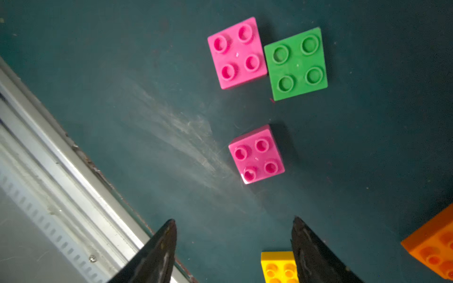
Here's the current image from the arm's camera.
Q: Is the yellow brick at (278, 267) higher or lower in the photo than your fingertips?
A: lower
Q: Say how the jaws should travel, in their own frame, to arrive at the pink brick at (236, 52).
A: right: 5 millimetres; up: 89 millimetres; forward: 53 millimetres
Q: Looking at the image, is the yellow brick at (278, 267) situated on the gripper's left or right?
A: right
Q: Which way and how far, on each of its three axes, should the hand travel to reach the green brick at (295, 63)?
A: right: 41 millimetres; up: 84 millimetres; forward: 44 millimetres
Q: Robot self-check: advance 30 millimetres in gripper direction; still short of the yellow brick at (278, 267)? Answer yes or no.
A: no
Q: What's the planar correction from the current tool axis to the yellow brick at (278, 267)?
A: right: 46 millimetres; down: 74 millimetres
